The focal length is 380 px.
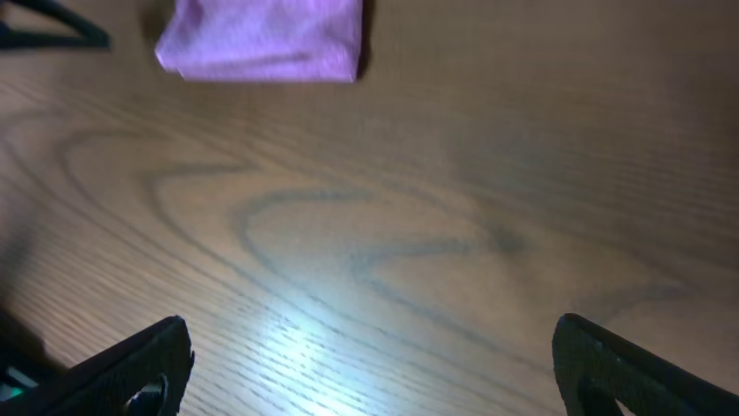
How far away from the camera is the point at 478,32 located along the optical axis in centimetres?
25.2

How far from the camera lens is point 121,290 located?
0.983 ft

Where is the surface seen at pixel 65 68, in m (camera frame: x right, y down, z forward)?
(-0.290, -0.133, 0.357)

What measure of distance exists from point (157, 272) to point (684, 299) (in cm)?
34.7

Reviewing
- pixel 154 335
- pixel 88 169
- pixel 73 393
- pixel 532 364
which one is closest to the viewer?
pixel 73 393

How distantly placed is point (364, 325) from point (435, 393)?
0.059m

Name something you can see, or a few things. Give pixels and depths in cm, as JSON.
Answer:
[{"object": "table", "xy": [462, 231], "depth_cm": 23.5}]

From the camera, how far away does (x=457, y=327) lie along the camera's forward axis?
8.93 inches

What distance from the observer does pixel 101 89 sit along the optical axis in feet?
1.116

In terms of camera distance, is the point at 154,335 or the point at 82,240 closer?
the point at 154,335

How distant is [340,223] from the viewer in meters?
0.258

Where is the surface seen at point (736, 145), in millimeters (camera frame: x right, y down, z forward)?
(201, -33, 202)

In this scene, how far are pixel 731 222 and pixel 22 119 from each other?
56.3 centimetres

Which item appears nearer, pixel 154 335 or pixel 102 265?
pixel 154 335

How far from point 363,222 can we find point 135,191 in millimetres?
201

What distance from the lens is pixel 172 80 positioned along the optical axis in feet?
1.045

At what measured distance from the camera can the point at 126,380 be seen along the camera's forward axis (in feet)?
0.243

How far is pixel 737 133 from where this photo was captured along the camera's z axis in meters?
0.203
